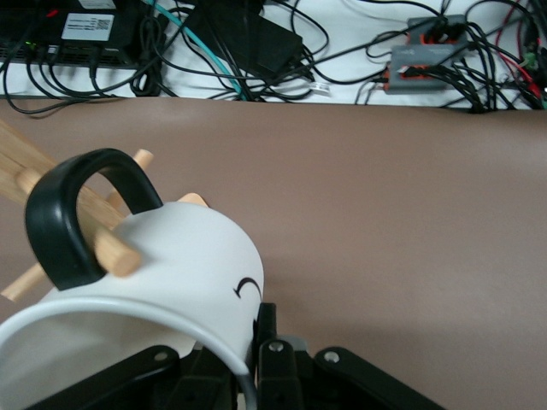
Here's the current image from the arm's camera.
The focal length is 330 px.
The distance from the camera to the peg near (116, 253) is 105 mm.
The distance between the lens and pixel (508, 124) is 502 mm.
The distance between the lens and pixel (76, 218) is 103 mm.
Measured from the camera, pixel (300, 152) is 489 mm away.
